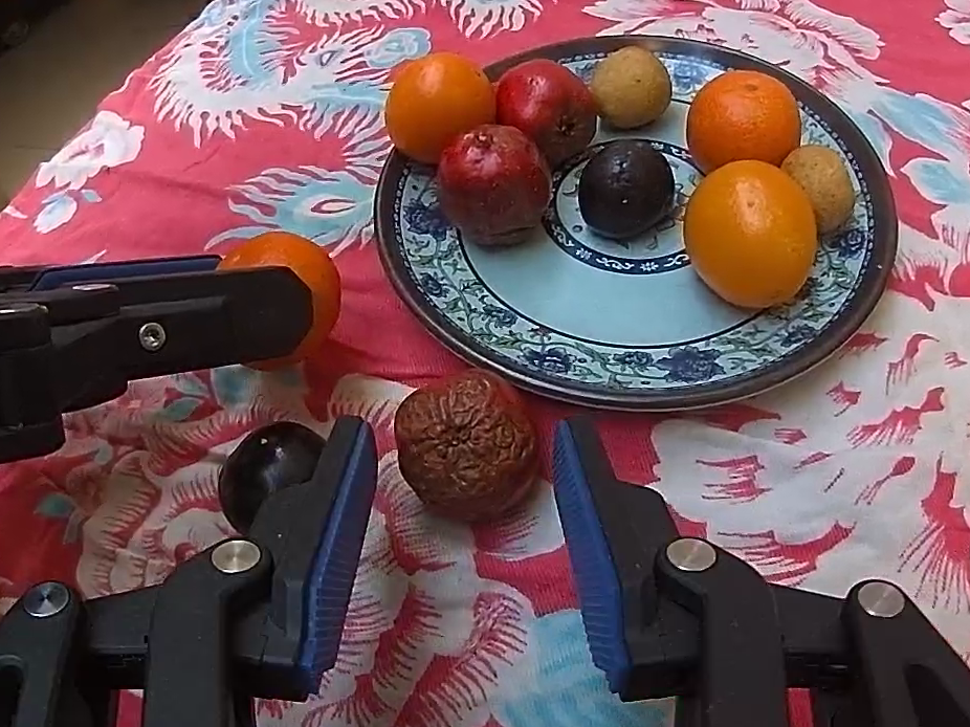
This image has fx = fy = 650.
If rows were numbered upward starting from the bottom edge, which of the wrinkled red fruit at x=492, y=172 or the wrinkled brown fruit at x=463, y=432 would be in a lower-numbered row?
the wrinkled brown fruit
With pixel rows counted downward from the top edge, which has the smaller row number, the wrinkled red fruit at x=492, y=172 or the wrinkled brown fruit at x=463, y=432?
the wrinkled red fruit
